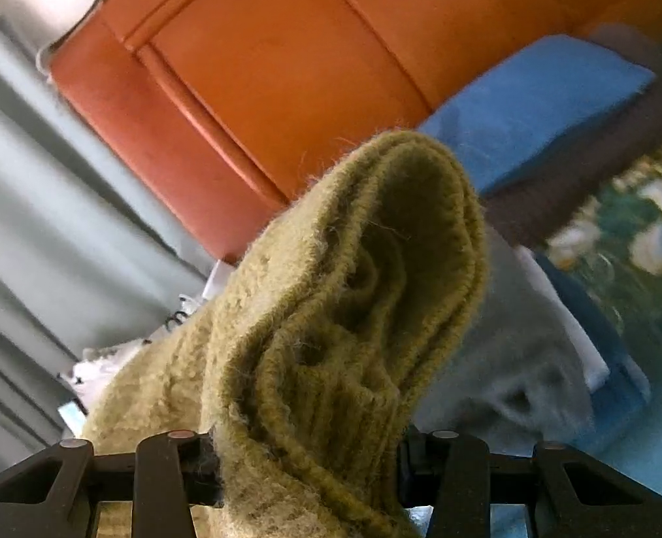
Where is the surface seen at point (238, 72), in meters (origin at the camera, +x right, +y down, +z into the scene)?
(-0.134, -0.291, 0.672)

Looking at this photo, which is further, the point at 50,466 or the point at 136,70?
the point at 136,70

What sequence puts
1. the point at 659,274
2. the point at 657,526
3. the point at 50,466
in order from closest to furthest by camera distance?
the point at 657,526, the point at 50,466, the point at 659,274

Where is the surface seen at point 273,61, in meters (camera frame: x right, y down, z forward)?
(-0.081, -0.304, 0.668)

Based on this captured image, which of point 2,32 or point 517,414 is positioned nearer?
point 517,414

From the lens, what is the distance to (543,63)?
1.861ft

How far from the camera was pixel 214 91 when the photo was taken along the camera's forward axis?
680mm

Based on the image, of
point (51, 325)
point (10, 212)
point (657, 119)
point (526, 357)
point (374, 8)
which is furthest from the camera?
point (51, 325)

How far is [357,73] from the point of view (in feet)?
2.234

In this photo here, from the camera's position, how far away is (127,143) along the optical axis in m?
0.705

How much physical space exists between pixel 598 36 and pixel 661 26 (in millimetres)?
255

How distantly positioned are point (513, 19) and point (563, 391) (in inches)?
24.63

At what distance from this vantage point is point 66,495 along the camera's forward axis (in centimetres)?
6.5

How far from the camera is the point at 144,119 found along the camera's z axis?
692 mm

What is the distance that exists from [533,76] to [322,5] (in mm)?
311

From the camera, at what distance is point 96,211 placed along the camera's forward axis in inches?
33.82

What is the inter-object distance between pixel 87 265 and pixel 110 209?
144 mm

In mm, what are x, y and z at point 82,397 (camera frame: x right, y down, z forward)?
(-538, 271, 936)

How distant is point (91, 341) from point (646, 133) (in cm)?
110.8

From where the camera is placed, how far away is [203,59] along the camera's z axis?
0.661 meters

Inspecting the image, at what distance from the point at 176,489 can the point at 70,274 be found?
99.7cm

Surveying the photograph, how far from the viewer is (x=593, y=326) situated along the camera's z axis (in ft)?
1.120

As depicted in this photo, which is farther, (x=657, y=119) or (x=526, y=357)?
(x=657, y=119)
